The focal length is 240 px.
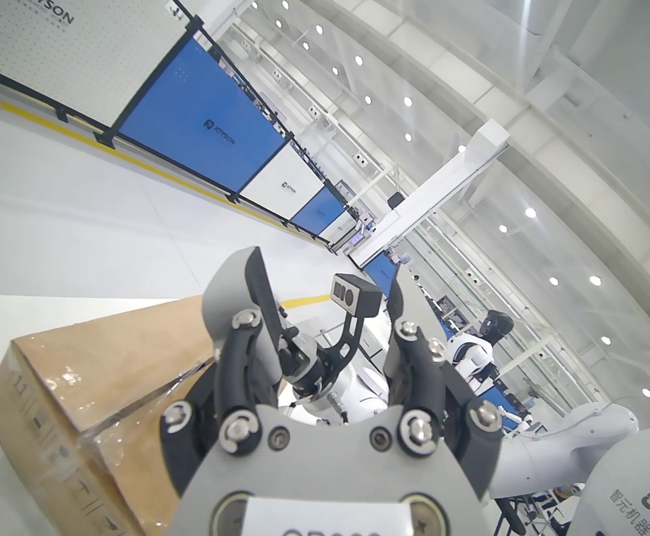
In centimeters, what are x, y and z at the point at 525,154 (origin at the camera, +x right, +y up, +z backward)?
(518.8, 307.0, -621.6)

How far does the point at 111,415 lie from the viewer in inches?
8.66

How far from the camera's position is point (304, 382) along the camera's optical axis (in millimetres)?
270

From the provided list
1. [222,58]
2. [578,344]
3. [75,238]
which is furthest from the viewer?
[578,344]

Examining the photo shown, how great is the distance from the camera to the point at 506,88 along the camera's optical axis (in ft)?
20.32

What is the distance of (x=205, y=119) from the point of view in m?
2.16

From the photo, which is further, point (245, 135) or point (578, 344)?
point (578, 344)

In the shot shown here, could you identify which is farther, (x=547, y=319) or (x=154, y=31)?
(x=547, y=319)

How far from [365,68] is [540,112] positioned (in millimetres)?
5480

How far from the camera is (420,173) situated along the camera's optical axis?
8.42 m

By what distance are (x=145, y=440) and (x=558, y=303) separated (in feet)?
36.57

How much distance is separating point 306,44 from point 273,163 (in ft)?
25.52

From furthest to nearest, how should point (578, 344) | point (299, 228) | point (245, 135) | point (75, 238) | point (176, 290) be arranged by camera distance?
1. point (578, 344)
2. point (299, 228)
3. point (245, 135)
4. point (176, 290)
5. point (75, 238)

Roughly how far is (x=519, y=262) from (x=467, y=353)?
8771mm

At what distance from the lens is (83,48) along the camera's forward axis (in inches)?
51.37

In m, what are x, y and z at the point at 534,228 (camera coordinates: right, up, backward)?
(6.523, 1.271, -7.528)

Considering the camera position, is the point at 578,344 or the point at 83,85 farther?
the point at 578,344

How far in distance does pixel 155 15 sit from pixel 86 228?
1444 millimetres

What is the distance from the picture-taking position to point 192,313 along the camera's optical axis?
1.312 feet

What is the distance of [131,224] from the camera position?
1.48m

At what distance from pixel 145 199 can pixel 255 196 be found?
1.74m

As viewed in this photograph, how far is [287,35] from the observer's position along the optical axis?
7.83 metres

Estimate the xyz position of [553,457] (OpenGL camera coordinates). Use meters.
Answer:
(0.394, -0.338, -0.385)
